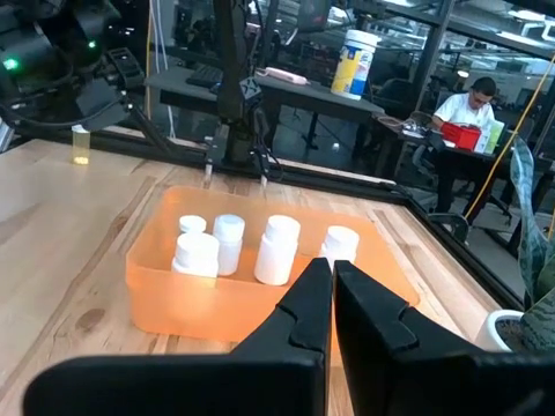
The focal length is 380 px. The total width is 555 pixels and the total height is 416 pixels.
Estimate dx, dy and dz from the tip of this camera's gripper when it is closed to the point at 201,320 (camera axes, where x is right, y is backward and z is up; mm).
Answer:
(-80, -208, -75)

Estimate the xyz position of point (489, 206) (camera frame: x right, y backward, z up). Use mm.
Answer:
(2003, -3402, 17)

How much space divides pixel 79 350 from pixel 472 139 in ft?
8.499

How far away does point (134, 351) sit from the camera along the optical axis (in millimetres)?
302

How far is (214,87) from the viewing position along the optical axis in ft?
4.216

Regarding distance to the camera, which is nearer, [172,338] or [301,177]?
[172,338]

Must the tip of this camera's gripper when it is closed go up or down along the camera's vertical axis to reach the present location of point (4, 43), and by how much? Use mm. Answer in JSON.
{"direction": "up", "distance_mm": 172}

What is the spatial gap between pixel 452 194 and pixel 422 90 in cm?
106.8

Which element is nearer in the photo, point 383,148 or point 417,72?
point 383,148

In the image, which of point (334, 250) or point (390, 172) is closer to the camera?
point (334, 250)

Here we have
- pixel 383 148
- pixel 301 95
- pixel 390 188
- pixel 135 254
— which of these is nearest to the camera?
pixel 135 254

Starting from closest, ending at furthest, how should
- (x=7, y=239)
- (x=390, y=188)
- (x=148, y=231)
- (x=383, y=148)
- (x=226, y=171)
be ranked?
1. (x=148, y=231)
2. (x=7, y=239)
3. (x=226, y=171)
4. (x=390, y=188)
5. (x=383, y=148)

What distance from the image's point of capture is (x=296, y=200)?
0.688 metres

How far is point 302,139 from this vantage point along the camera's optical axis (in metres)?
3.393

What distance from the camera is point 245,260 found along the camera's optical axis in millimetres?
459

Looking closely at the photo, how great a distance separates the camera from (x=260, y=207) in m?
0.471

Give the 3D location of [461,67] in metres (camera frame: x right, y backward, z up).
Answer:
(1.713, -3.361, 1.306)

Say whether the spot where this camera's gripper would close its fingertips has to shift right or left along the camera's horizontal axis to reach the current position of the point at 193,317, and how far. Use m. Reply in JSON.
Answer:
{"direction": "left", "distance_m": 0.086}

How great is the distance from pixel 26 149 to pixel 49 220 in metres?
0.261

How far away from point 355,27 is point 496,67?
2.614 meters

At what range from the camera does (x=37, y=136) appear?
69.9 centimetres

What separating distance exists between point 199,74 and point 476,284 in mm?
1244

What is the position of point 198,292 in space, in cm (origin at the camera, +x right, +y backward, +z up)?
(-6.2, -30.1, -6.8)

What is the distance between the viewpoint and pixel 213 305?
0.308 meters

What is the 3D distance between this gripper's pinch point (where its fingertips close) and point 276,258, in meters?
0.303

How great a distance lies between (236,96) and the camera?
2.139 feet

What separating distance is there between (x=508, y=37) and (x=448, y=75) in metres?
0.640
